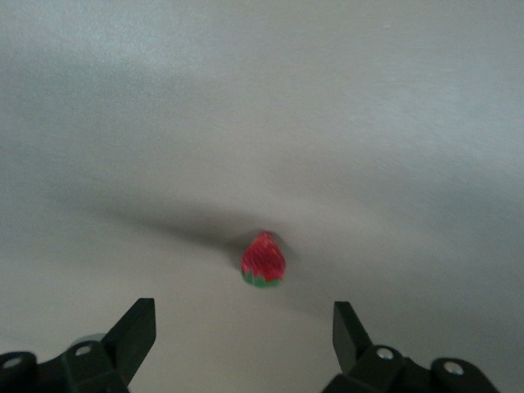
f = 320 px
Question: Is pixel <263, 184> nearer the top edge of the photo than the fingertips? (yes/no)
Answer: Yes.

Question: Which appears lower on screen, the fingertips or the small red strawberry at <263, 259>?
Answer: In the image, the fingertips appear lower than the small red strawberry at <263, 259>.

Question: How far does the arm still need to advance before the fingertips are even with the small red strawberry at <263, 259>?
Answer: I'd say 5.0 cm.

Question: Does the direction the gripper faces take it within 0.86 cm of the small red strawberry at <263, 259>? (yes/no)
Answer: No

